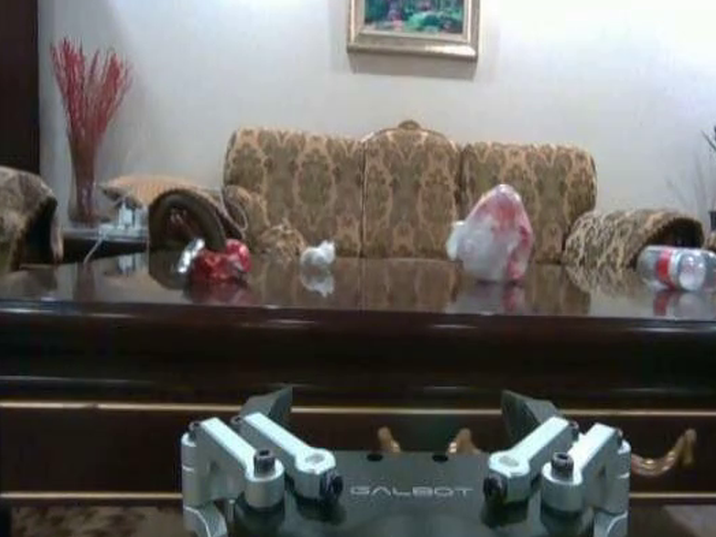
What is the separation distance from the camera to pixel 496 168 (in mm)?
2367

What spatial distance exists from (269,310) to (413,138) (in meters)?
1.982

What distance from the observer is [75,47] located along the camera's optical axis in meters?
2.370

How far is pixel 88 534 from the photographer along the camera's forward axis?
1.089 meters

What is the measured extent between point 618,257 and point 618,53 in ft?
4.496

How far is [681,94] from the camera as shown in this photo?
2.673m

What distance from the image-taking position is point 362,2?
2.613 metres

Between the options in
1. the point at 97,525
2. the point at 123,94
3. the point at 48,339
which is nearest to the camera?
the point at 48,339

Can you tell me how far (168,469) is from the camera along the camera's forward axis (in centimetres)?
60.1

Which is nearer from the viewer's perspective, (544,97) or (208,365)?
(208,365)

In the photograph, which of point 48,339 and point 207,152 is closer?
point 48,339

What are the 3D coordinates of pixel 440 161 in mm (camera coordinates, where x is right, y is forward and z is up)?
(450, 2390, 438)

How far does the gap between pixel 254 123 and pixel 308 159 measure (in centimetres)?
48.6

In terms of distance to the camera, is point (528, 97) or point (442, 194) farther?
point (528, 97)

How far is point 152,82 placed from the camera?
8.574 feet

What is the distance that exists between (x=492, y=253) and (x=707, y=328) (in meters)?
0.347

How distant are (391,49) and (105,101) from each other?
5.367ft

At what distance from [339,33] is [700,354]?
2.410 metres

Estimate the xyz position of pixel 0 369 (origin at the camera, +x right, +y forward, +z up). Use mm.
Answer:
(-453, 580, -96)

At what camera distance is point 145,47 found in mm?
2603

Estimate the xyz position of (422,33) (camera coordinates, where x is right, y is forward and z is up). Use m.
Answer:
(0.394, 2.645, 1.071)

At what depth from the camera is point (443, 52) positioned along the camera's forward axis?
262.6 cm

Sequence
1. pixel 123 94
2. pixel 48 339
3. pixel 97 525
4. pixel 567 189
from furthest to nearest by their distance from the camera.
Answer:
pixel 123 94
pixel 567 189
pixel 97 525
pixel 48 339
